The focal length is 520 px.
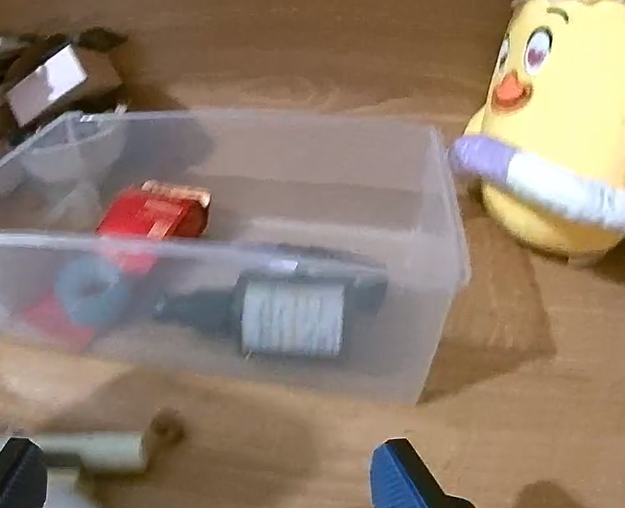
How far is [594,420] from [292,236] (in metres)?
0.21

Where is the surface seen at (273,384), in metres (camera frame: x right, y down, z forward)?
(-0.017, 0.060, 0.234)

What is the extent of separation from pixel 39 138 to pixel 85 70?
0.281ft

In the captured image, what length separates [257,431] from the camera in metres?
0.21

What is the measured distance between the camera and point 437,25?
37.8cm

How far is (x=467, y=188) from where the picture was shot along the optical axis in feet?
1.31

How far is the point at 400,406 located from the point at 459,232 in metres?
0.08

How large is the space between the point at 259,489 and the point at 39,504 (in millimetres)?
111

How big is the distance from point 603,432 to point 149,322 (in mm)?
223

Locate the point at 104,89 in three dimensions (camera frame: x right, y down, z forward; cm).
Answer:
(-16.7, -14.2, 39.6)

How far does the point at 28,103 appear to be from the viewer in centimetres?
35.7

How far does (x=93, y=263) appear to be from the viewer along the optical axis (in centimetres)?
20.5

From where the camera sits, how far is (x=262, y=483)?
0.19 metres

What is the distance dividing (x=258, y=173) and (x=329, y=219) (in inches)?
2.24

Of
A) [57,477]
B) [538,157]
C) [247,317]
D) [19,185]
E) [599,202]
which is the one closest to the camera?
[57,477]

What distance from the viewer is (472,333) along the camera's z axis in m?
0.27

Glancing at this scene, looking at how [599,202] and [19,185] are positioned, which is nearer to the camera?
[599,202]

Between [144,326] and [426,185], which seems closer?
[144,326]

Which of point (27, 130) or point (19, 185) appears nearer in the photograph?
point (19, 185)

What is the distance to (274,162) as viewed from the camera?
0.34m

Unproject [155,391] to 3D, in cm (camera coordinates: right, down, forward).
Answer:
(-7.2, 6.4, 22.8)

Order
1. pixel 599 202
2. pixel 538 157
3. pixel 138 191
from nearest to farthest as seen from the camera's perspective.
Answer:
pixel 599 202 → pixel 538 157 → pixel 138 191

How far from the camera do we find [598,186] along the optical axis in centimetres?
24.5
